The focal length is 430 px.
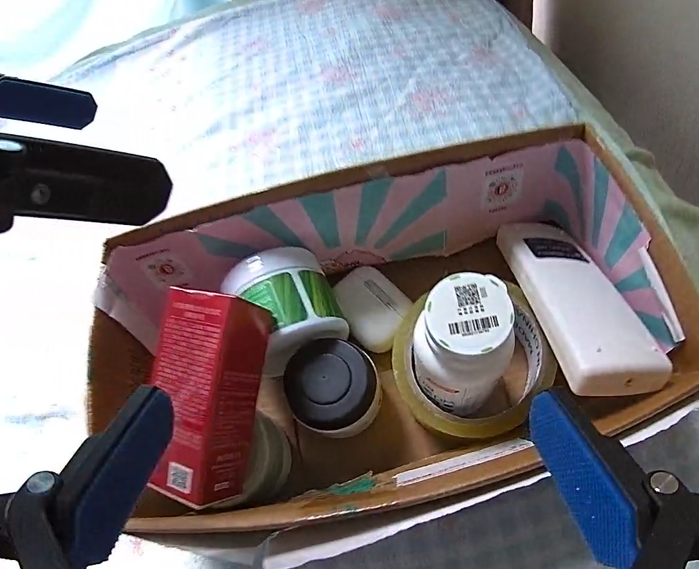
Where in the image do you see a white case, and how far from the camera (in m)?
(373,306), 0.285 m

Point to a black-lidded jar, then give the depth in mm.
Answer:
[331,386], 235 mm

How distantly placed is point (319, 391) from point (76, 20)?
40.46 inches

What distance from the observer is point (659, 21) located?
1.224 feet

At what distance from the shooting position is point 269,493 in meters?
0.229

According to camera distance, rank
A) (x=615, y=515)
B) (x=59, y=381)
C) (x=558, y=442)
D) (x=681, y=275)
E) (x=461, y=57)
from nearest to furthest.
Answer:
1. (x=615, y=515)
2. (x=558, y=442)
3. (x=681, y=275)
4. (x=59, y=381)
5. (x=461, y=57)

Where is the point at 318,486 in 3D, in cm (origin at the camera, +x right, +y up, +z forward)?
(-2.0, -12.9, 24.9)

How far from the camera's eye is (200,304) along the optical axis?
198 millimetres

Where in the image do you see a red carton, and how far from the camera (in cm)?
(210, 386), 18.7 cm

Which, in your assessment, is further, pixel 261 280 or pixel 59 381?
pixel 59 381

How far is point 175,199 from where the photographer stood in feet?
1.263

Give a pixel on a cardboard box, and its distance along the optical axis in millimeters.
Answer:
[487,161], 236 millimeters

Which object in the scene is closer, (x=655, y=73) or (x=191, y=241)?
(x=191, y=241)

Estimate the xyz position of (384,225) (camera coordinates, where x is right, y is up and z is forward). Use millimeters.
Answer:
(22, 37, 269)

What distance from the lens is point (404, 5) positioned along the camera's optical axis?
495 millimetres

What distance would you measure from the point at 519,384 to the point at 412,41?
0.408 m

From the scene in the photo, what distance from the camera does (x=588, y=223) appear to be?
25.4 cm

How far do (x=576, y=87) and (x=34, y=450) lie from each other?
0.678 metres

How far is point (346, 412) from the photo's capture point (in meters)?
0.230

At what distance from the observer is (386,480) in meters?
0.198

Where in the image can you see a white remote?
[583,327]

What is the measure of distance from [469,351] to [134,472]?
5.32 inches

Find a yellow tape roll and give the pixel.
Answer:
(407,379)
